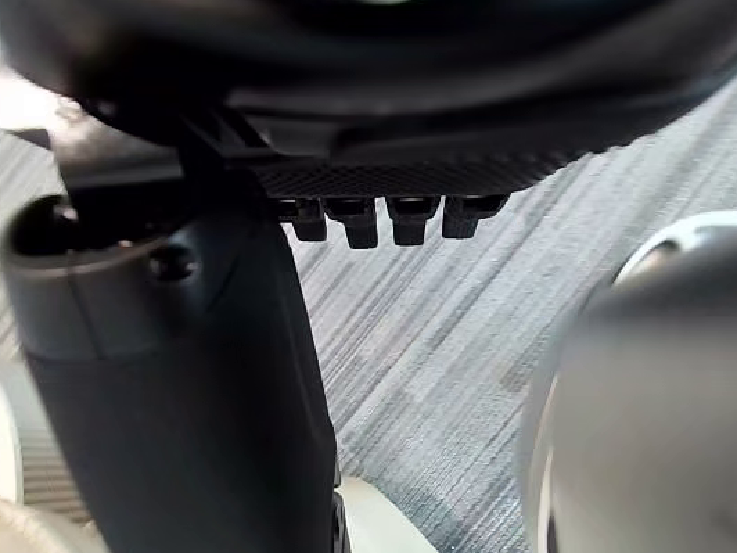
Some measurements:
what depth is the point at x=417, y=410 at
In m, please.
The camera is separated from the point at x=417, y=410 by 0.58 metres.
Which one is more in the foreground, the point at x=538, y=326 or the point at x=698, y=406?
Of the two, the point at x=538, y=326 and the point at x=698, y=406, the one nearest the camera is the point at x=698, y=406.
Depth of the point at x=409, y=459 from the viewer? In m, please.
Looking through the camera, the point at x=409, y=459 is about 0.56 metres away.
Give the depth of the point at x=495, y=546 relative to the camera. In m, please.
The camera depth at the point at x=495, y=546 is 0.50 metres.
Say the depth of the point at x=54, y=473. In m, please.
The point at x=54, y=473 has a depth from the camera of 0.56 metres.
